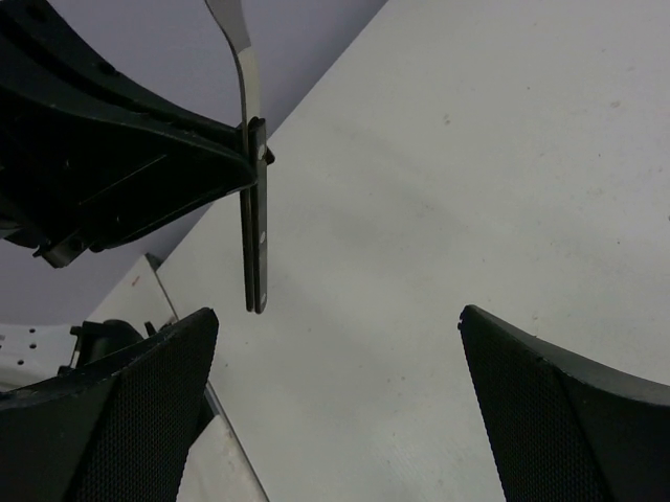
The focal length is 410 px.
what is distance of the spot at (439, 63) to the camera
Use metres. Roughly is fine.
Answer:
0.58m.
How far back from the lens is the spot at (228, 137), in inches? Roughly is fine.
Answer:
6in.
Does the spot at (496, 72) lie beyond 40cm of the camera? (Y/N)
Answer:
Y.
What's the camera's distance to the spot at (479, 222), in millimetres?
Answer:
432mm.
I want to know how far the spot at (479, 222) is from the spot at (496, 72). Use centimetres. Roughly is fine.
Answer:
22cm.
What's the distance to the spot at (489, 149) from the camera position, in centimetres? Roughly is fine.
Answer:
47cm.
